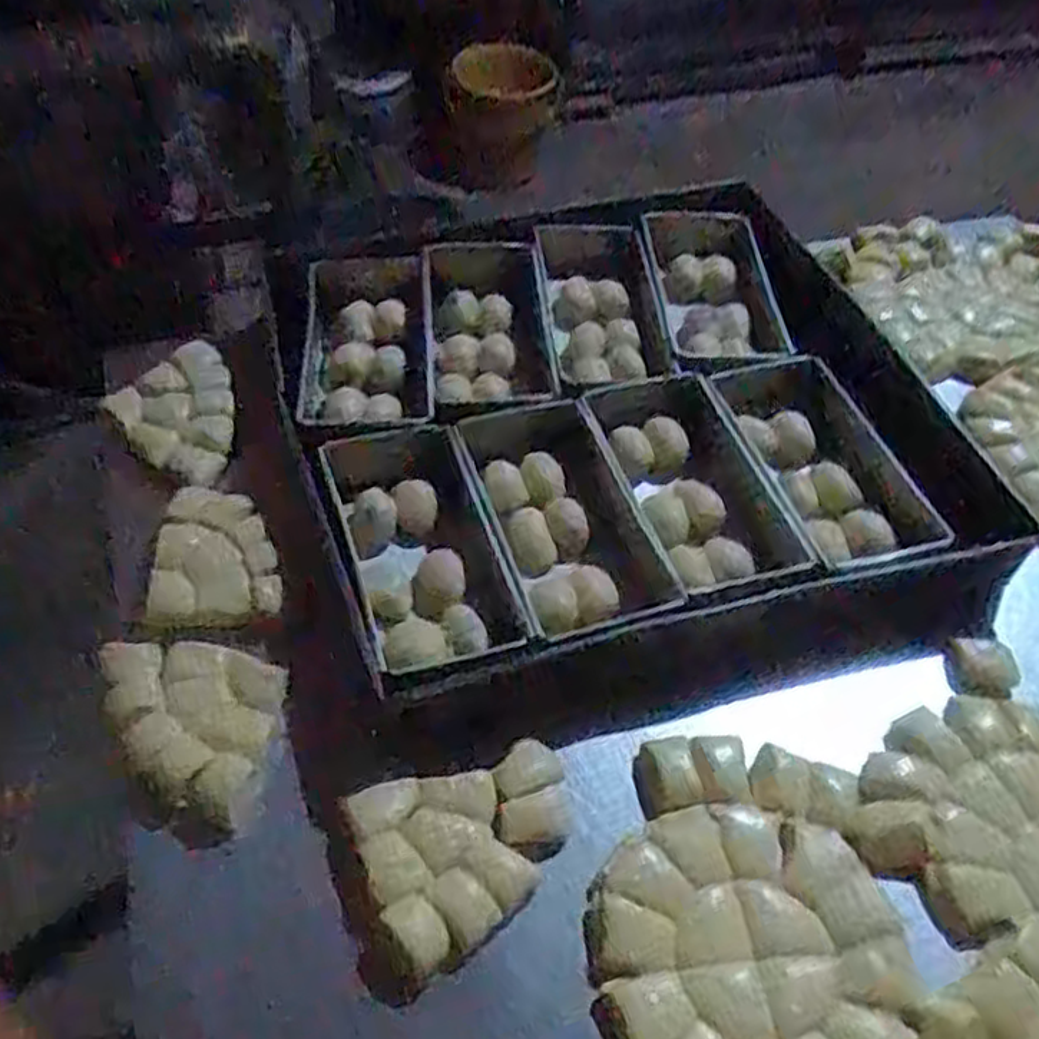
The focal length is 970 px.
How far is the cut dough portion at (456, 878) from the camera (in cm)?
54.5
